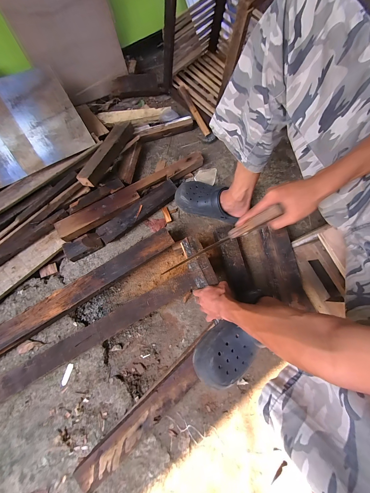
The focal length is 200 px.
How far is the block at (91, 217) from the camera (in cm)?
67.6
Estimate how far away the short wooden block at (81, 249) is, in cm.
66.6
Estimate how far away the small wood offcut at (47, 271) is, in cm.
68.0
